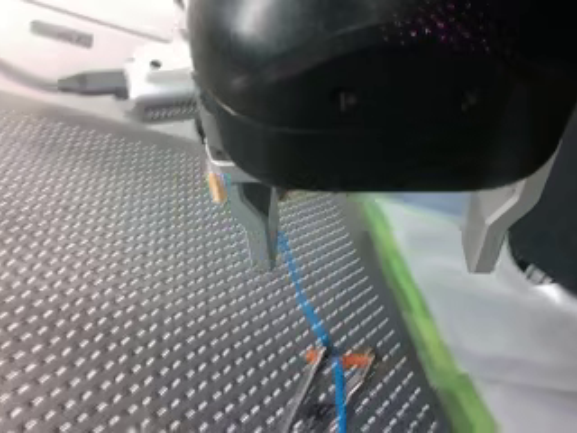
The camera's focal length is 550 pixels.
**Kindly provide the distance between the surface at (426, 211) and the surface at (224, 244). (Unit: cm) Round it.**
Approx. 43 cm

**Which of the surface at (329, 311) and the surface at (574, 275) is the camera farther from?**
The surface at (574, 275)

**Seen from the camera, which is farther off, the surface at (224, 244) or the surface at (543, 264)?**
The surface at (543, 264)

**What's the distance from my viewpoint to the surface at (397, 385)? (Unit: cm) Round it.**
Approx. 49 cm

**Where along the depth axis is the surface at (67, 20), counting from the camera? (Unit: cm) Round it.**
Approx. 116 cm

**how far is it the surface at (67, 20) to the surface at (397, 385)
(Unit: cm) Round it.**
Approx. 102 cm

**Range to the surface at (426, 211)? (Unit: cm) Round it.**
Approx. 92 cm

